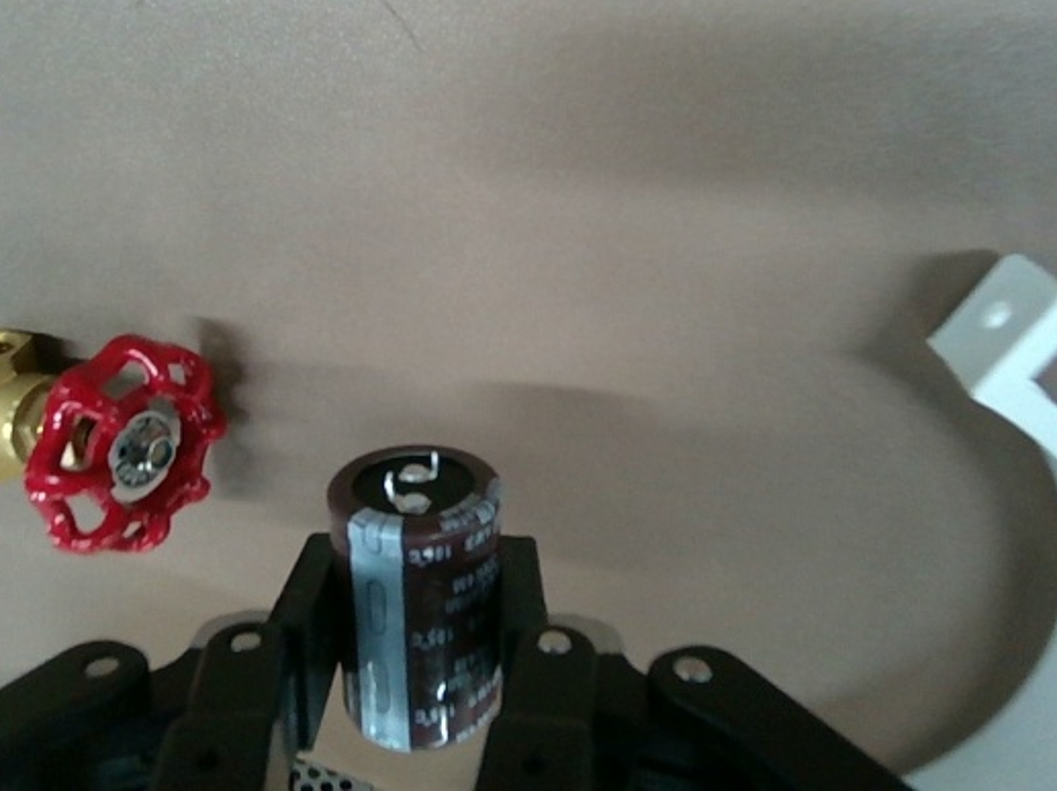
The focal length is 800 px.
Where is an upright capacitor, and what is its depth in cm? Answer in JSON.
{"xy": [418, 597], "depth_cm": 12.7}
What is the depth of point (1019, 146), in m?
0.157
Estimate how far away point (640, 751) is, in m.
0.105
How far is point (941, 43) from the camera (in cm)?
15.3
